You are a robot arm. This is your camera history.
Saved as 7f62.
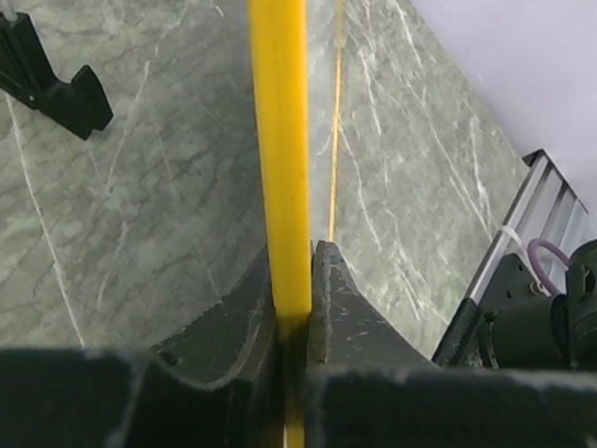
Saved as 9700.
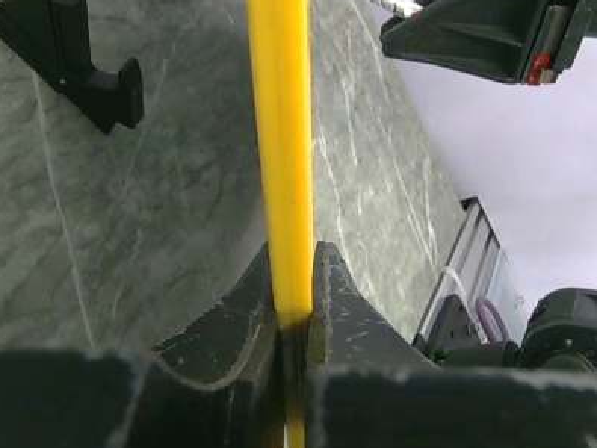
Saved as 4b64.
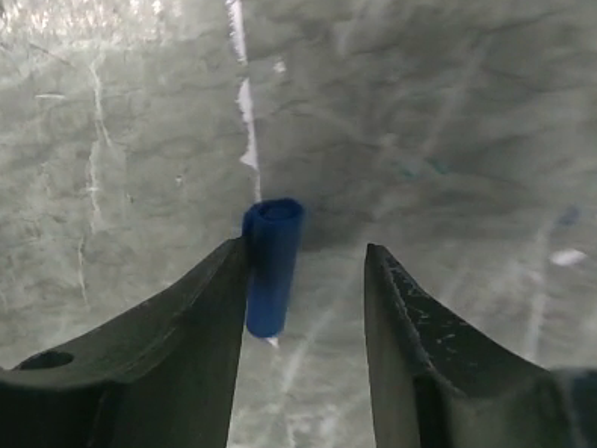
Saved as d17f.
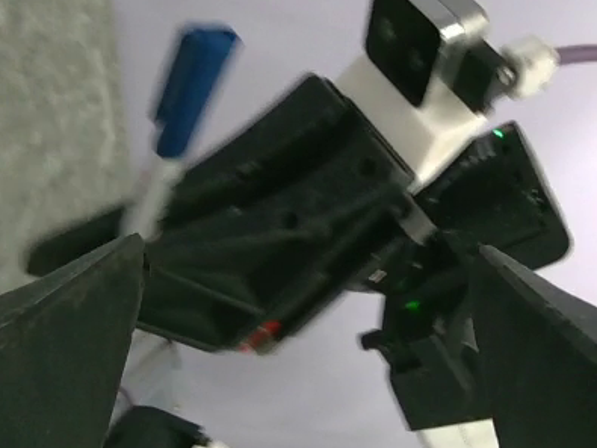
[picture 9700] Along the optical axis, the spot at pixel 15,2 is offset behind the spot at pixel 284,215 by 15 cm.
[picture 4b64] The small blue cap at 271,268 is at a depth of 15 cm.
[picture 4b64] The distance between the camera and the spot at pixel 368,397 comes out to 20 cm.
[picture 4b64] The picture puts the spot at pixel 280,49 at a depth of 13 cm.
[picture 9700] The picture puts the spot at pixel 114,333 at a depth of 26 cm.
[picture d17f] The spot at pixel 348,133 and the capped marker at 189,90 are 9 cm apart.
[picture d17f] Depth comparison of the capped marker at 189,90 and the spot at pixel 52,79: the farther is the spot at pixel 52,79.
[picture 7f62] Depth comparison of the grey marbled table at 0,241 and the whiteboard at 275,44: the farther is the grey marbled table.
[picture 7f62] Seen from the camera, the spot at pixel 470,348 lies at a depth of 43 cm.
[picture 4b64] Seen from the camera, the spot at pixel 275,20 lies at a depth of 12 cm.
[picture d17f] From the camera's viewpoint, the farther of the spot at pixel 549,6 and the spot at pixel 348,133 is the spot at pixel 549,6.
